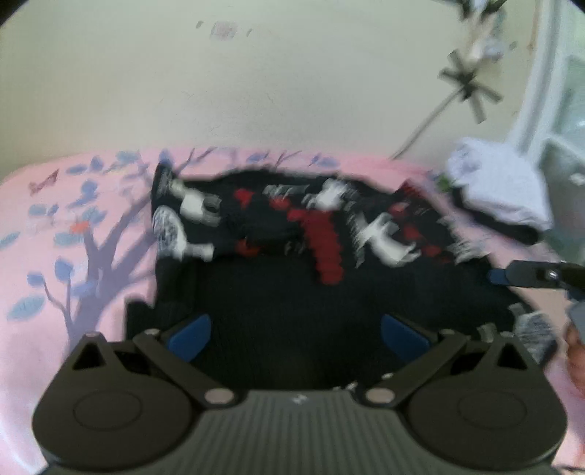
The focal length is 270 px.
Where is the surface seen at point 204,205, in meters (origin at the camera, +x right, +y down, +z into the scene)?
(-0.095, -0.045, 0.258)

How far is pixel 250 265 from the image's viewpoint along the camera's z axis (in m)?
0.213

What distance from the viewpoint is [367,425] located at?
1.90 inches

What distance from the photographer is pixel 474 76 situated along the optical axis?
44.2 cm

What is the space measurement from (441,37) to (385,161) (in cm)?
31.8

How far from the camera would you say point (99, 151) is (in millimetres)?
366

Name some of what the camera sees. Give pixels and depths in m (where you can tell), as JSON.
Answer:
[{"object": "pink bed", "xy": [55, 292]}, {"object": "black patterned sweater", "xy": [293, 278], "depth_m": 0.211}]

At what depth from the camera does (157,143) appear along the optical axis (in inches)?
15.69

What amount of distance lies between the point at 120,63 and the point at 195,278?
401 millimetres

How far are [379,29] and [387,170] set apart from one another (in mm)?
292

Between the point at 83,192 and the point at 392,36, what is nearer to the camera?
the point at 83,192

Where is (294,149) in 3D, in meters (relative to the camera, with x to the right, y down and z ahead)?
(-0.010, -0.189, 0.482)

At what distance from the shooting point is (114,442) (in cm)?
3.6

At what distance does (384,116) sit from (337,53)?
16.1cm

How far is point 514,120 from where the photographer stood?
1.735ft

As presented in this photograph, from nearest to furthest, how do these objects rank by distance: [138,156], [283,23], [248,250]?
[248,250], [283,23], [138,156]

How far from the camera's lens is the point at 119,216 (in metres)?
0.247

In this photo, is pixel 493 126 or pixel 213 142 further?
pixel 493 126
